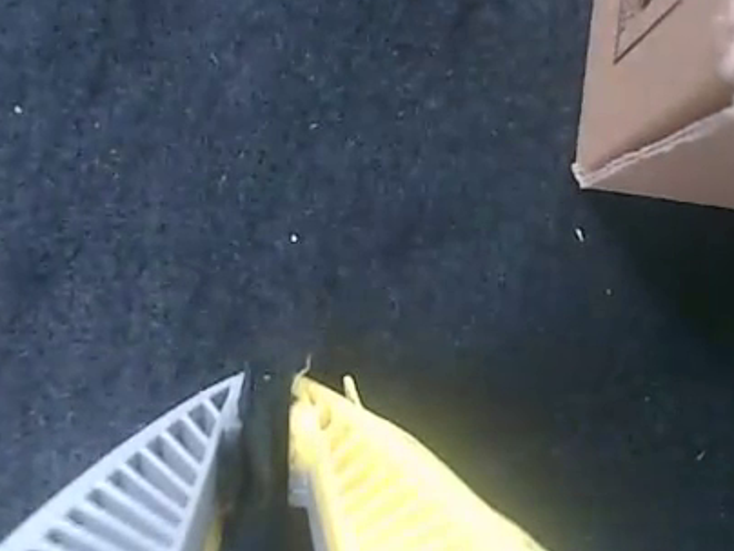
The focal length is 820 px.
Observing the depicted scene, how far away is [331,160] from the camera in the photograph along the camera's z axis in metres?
0.140

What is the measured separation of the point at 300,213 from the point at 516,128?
0.130 feet

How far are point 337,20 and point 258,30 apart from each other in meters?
0.013

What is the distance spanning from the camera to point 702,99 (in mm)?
95

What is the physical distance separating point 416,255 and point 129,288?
0.048 m

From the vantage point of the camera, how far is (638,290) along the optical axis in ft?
0.464

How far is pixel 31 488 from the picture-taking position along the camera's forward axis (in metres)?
0.129

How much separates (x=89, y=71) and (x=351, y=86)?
0.144ft

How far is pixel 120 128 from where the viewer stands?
0.449 ft

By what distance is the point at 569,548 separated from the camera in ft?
0.436

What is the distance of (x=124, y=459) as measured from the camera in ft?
0.343

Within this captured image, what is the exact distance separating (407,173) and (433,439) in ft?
0.145

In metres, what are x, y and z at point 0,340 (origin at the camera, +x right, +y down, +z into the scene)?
(-0.060, 0.011, 0.133)

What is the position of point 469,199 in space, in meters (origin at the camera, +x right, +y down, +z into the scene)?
(0.017, -0.013, 0.141)

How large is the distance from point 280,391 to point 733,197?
3.08 inches

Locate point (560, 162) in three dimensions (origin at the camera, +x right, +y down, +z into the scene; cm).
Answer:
(3.3, -1.9, 14.2)

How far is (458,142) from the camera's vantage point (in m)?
0.141

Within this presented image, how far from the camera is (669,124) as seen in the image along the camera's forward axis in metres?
0.105
